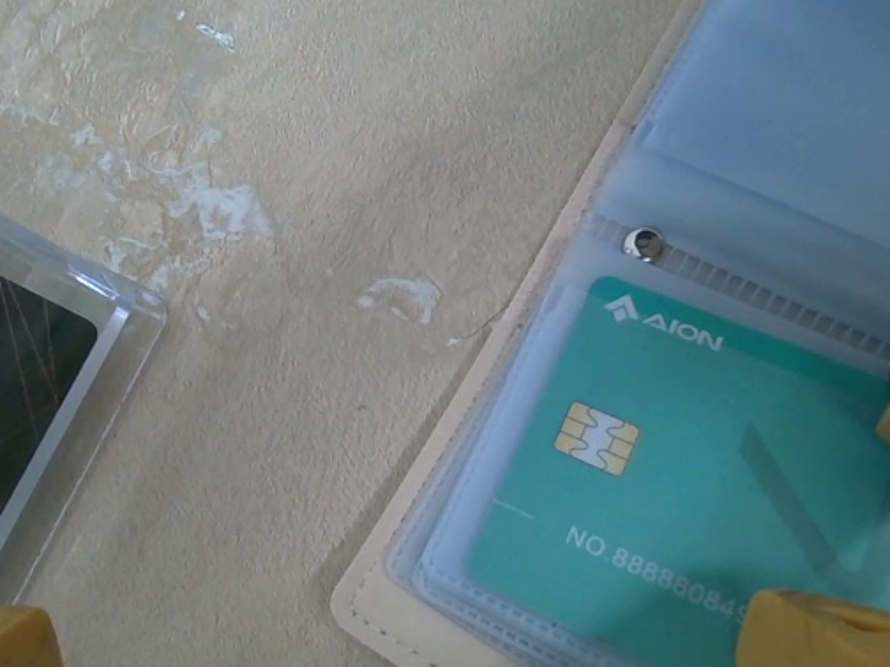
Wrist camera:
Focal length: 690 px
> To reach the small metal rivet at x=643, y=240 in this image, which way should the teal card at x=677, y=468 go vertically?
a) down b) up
b
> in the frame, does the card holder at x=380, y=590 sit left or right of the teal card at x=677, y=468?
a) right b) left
b
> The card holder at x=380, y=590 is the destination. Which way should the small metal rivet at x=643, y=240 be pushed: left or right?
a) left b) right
a
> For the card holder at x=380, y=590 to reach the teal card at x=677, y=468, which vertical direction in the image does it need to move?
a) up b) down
a
